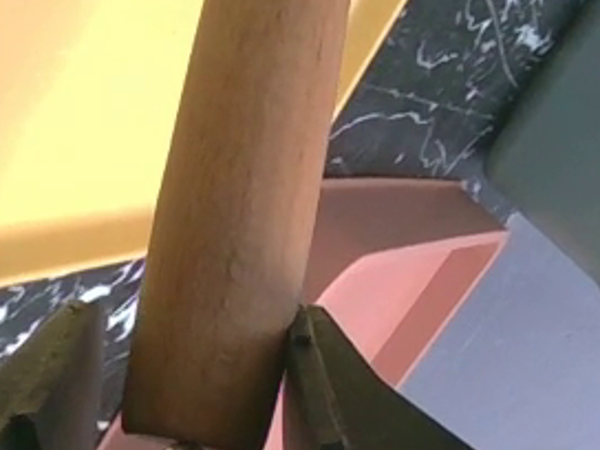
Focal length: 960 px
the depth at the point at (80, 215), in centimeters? Measured from the camera, the point at (80, 215) is 24.6 cm away.
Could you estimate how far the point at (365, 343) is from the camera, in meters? From where the picture was taken, the point at (365, 343) is about 0.520 m away.
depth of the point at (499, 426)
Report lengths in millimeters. The depth of the point at (499, 426) is 711 mm.
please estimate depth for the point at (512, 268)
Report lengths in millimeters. From the viewpoint of this photo, the point at (512, 268) is 699 mm away.
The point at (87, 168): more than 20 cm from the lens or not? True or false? true
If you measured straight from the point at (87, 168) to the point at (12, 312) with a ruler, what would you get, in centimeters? distance from the point at (87, 168) to the point at (12, 312) is roughly 5.1 cm
